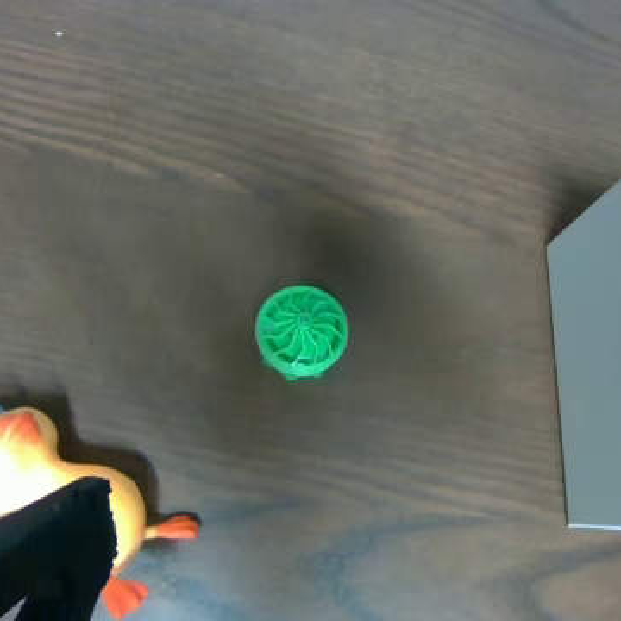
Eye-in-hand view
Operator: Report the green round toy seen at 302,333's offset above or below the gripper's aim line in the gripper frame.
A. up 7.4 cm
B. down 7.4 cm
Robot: B
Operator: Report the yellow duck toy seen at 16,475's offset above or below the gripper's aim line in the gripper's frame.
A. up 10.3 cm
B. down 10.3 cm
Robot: B
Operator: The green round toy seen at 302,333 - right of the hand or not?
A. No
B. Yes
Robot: A
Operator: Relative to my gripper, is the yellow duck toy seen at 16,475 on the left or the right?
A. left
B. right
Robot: A
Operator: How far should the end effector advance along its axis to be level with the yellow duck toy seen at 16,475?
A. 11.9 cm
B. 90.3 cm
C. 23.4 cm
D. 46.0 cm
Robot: A
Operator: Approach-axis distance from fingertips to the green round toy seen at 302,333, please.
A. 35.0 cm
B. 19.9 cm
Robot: B
